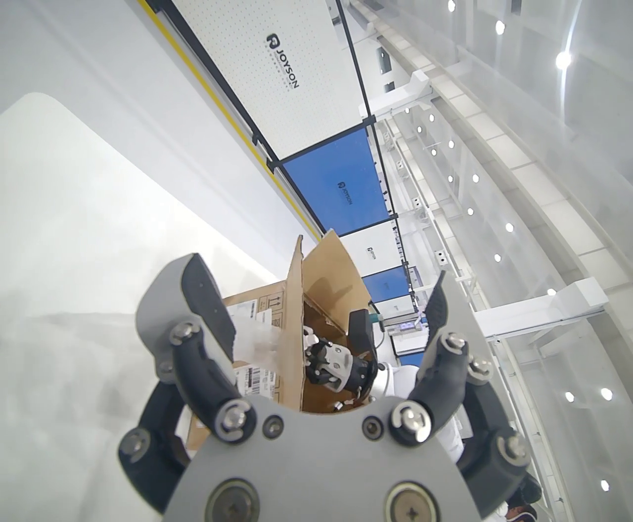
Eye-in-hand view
### what is distance between point (97, 285) and point (227, 4)
In m, please. Round it. Format: JSON
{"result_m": 2.2}

### What's the distance to point (97, 285) from the camera position (m)? Round it. Format: JSON
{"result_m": 0.3}

### How far does the camera sit from point (499, 183) (m)? Round it. Format: JSON
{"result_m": 5.5}

### I'd like the distance from the camera to point (227, 4). In m, please. Round it. Format: JSON
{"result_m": 1.5}

